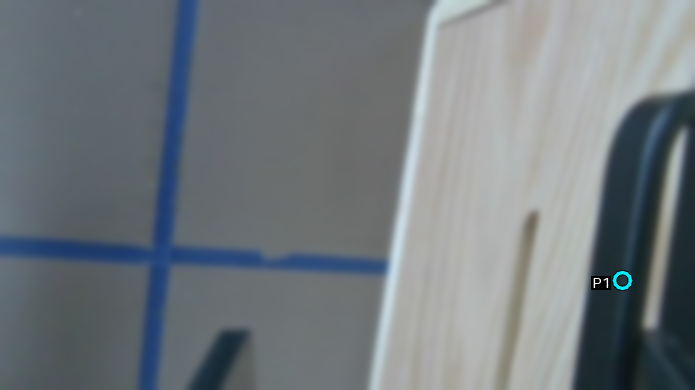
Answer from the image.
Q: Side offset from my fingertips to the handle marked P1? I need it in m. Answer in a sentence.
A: The lateral move that lines the hand up with the handle marked P1 is 0.04 m right.
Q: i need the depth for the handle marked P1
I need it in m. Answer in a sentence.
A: The distance between the camera and the handle marked P1 comes out to 0.14 m.
